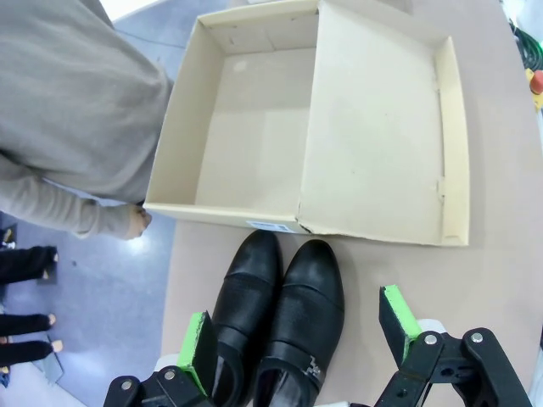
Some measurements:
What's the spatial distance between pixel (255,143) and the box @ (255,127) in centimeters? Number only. 2.9
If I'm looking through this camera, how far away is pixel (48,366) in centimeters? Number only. 172.9
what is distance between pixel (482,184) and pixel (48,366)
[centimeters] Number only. 279.1
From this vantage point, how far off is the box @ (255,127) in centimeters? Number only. 49.6
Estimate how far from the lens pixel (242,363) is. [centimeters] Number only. 34.1
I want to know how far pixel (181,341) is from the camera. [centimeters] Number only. 46.6
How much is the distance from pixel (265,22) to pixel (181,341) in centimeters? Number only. 54.4
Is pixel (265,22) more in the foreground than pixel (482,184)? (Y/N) N
